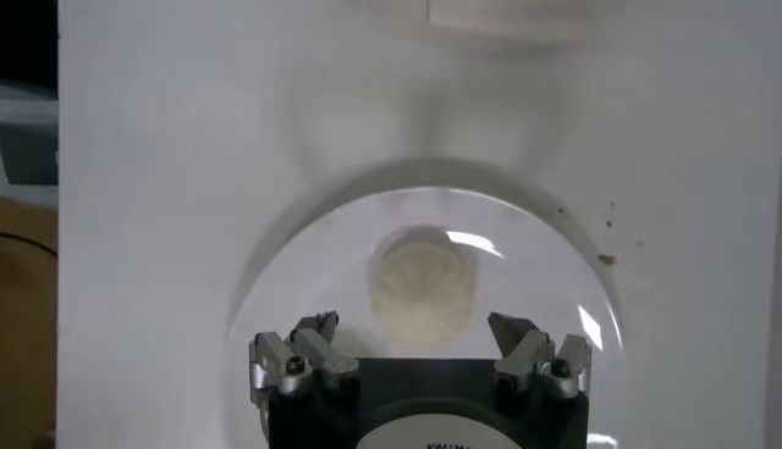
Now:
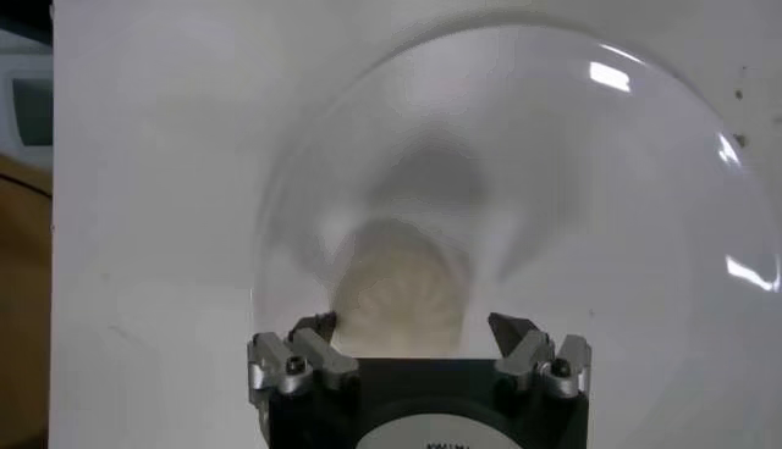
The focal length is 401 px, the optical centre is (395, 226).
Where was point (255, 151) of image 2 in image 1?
[226, 270]
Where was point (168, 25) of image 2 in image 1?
[154, 168]
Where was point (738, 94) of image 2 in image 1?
[609, 224]
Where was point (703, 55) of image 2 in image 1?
[582, 193]
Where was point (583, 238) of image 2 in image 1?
[486, 338]
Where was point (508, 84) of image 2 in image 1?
[425, 224]
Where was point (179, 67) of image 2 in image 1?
[163, 203]
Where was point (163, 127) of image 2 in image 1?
[151, 250]
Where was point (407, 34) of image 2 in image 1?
[348, 177]
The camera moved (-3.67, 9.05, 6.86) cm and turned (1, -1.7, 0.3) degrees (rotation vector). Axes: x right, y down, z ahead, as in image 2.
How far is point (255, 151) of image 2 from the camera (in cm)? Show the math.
Same point in image 1: (226, 270)
Lens distortion: small
Corrected for the turn = (226, 270) rotated by (-1, 1.7, -0.3) degrees = (240, 277)
Shift in y = 277 - 151 = 126 px
Pixels from centre = 277 - 226 = 51 px
Depth = (focal length · move down - pixels from centre · move ahead) / shift = (401 · 9.05 - 51 · 6.86) / 126 = (3629.05 - 349.86) / 126 = 3279.19 / 126 = 26.0 cm
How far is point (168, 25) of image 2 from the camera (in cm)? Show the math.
Same point in image 1: (154, 168)
Lens distortion: small
Corrected for the turn = (154, 168) rotated by (-1, 1.7, -0.3) degrees = (170, 177)
Shift in y = 177 - 25 = 152 px
Pixels from centre = 177 - 226 = -49 px
Depth = (focal length · move down - pixels from centre · move ahead) / shift = (401 · 9.05 - (-49) · 6.86) / 152 = (3629.05 - (-336.14)) / 152 = 3965.19 / 152 = 26.1 cm
